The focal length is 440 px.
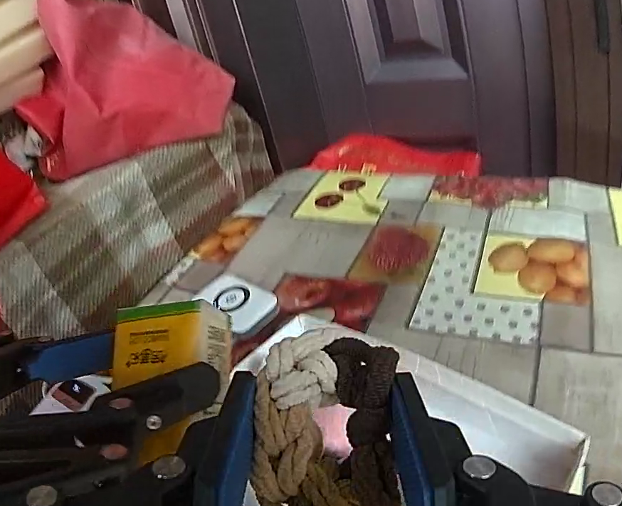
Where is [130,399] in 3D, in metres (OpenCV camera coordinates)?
(-0.059, 0.047, 0.128)

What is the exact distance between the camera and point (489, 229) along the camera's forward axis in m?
0.47

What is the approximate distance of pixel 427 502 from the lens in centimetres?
6.8

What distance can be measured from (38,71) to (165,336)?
61.9 centimetres

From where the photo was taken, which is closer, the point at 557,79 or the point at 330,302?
the point at 330,302

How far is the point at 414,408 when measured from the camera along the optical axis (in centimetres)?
9.7

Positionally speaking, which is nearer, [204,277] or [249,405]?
[249,405]

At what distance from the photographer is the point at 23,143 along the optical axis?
0.60 m

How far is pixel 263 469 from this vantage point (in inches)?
4.20

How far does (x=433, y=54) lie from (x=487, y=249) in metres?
0.47

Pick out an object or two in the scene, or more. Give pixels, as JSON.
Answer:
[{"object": "braided rope knot", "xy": [319, 430]}]

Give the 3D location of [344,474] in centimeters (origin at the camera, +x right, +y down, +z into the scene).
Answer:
(0.9, 6.1, 10.9)

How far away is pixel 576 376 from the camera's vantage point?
0.954ft

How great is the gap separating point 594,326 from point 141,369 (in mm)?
355

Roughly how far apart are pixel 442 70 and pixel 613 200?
0.42 meters

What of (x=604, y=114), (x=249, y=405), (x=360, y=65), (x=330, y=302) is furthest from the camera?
(x=360, y=65)

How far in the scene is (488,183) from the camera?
54.7 cm

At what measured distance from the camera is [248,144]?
0.73m
